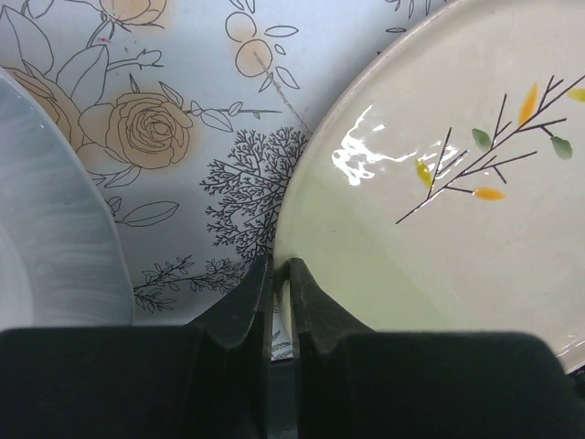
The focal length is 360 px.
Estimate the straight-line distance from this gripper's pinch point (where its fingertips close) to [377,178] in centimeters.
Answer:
5.4

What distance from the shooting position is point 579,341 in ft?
0.78

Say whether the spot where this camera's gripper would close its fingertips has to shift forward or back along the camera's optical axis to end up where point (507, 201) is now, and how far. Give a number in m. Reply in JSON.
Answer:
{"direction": "forward", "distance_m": 0.028}

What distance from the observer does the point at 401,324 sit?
0.647 feet

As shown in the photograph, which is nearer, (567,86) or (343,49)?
(343,49)

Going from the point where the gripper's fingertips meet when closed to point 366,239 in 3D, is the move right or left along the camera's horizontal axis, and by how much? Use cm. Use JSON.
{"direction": "right", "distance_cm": 3.8}

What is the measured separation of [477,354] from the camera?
0.106 ft

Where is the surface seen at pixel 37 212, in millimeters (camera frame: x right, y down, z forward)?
(-61, -3, 88)

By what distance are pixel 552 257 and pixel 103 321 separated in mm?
232

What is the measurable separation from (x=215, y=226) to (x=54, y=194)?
0.06 metres

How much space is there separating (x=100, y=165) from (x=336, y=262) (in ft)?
0.34

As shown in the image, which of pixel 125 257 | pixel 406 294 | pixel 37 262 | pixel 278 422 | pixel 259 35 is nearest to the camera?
pixel 37 262

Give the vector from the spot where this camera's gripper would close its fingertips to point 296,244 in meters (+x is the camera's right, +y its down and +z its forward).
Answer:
(0.006, -0.009, 0.005)

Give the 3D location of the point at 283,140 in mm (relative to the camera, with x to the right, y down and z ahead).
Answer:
(-1, -31, 134)

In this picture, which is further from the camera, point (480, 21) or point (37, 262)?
point (480, 21)

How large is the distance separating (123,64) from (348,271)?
124 millimetres

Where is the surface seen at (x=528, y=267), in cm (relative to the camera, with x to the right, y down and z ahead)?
(14.1, 2.6, 20.5)

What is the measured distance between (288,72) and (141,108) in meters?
0.05

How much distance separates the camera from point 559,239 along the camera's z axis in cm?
20.0

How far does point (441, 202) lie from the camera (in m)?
0.17

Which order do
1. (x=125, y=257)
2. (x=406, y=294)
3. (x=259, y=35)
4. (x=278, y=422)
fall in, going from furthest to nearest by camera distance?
(x=278, y=422) > (x=406, y=294) > (x=125, y=257) > (x=259, y=35)

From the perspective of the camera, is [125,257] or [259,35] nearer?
[259,35]

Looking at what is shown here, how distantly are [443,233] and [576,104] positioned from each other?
3.19 inches

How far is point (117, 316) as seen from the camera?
11.0cm

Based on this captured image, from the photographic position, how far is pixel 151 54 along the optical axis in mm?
111

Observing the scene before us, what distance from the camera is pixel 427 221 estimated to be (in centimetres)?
17.0

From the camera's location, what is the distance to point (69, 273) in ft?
0.32
